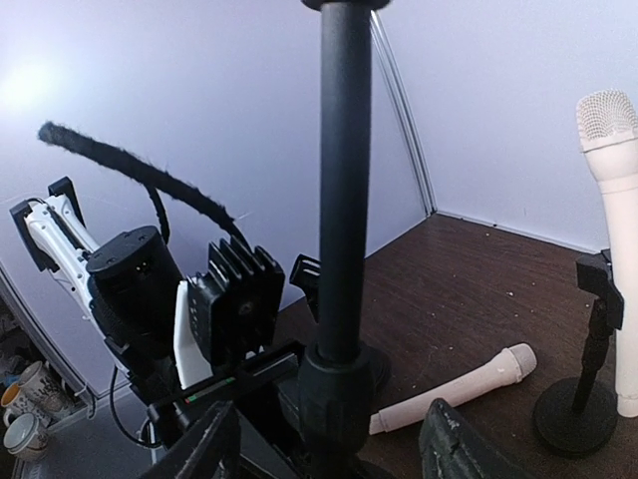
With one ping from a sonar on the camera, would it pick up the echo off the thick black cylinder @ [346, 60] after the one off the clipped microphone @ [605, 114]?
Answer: no
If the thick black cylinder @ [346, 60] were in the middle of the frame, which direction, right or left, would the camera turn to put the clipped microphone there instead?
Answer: right
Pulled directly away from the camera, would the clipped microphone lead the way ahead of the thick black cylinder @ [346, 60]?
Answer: yes
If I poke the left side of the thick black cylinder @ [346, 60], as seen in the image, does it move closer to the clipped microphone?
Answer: yes
